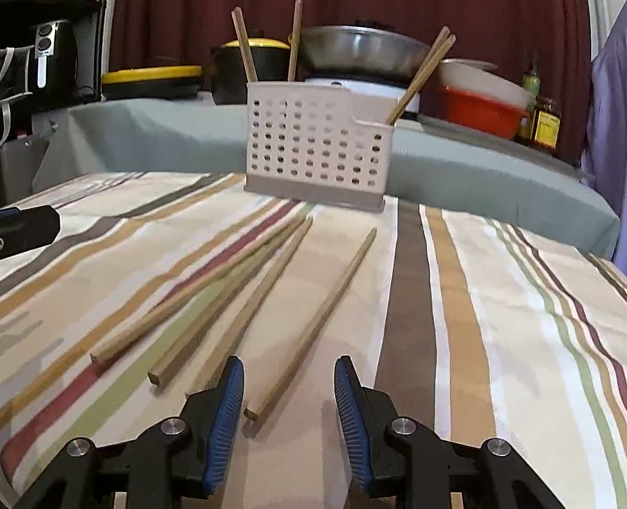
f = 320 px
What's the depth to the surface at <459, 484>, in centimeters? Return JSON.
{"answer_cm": 6.0}
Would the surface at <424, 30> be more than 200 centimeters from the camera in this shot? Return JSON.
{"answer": false}
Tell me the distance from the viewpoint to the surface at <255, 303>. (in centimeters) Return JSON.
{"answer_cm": 18.4}
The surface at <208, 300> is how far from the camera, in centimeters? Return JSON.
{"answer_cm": 18.6}
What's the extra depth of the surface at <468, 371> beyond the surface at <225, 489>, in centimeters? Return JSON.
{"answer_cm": 6.4}
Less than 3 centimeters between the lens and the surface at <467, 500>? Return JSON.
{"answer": false}
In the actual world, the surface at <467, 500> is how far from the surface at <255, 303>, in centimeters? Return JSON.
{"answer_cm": 15.1}
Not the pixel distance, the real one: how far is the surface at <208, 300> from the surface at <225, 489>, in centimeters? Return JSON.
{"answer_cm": 11.9}
